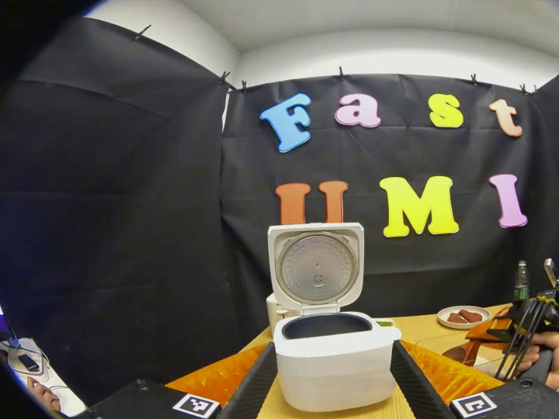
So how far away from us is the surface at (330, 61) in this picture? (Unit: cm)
122.3
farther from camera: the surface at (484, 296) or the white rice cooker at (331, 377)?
surface at (484, 296)
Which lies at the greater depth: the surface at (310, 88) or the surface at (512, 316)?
surface at (310, 88)
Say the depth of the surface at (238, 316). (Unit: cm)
103.7
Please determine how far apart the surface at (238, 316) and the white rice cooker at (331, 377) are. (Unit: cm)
84.7
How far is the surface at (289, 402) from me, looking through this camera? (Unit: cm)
31.7
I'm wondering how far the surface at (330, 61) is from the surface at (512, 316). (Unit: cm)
157.2
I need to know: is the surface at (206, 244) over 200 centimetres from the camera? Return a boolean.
False
